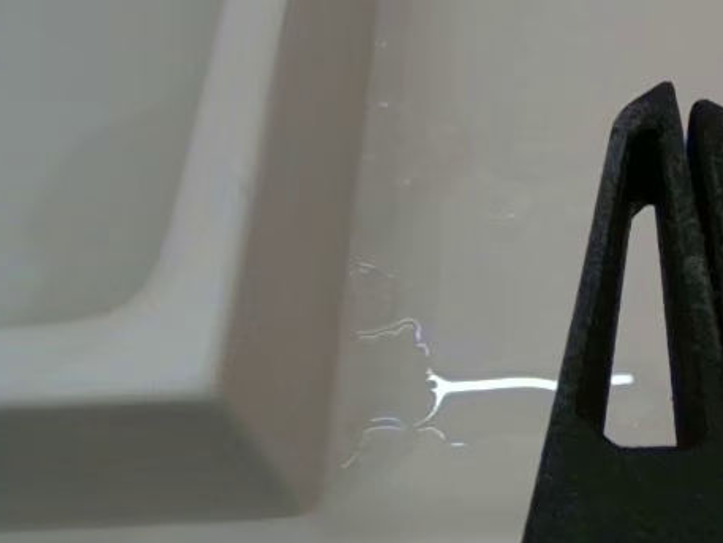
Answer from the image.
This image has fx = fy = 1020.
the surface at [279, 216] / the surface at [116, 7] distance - 6.1 inches.
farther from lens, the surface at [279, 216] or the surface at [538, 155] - The surface at [538, 155].
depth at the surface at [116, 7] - 13.8 inches.
